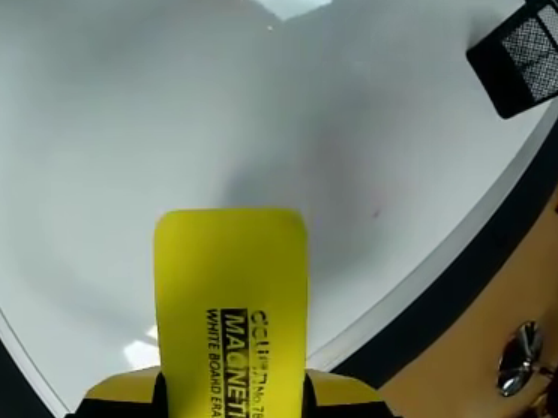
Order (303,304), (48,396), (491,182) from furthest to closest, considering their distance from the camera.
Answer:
(491,182), (48,396), (303,304)

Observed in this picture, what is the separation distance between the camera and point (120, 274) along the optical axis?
0.179m

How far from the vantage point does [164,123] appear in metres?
0.192

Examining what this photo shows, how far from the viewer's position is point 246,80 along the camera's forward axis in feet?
0.664

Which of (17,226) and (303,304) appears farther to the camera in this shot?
(17,226)

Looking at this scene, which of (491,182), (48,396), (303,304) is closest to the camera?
(303,304)

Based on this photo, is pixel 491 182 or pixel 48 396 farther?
pixel 491 182

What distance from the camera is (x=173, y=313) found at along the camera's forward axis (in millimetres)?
83

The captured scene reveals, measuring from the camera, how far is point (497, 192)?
22.3cm

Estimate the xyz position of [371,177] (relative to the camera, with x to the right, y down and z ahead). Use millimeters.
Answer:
(62, -22, 207)

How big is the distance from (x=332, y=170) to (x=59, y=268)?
195mm

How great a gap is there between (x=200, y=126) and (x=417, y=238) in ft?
0.543

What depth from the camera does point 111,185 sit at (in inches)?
7.23

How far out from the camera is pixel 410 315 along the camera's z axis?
0.674 ft

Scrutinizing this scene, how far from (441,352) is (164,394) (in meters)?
0.222

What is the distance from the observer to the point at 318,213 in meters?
0.199

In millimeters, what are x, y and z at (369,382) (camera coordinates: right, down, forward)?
(70, 123, 198)

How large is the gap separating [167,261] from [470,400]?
29.6 centimetres

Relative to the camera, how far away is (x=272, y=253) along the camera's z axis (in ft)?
0.296

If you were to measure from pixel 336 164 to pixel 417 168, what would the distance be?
0.208 feet

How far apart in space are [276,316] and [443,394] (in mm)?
227

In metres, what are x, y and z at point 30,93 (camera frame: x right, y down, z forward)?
(-0.191, -0.099, 0.181)

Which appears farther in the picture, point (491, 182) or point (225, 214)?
point (491, 182)
